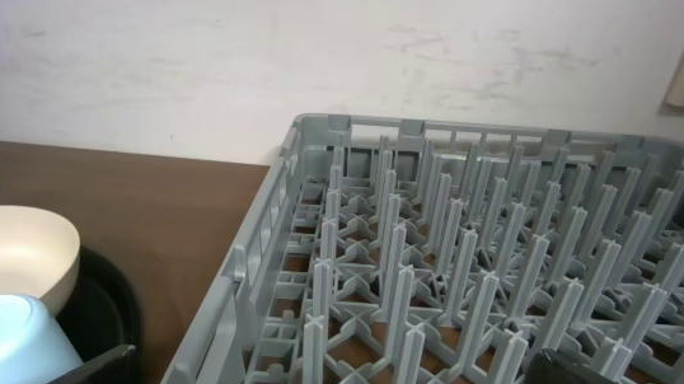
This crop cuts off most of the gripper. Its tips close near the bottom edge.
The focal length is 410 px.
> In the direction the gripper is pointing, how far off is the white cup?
roughly 8.3 cm
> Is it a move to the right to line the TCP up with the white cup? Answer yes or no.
no
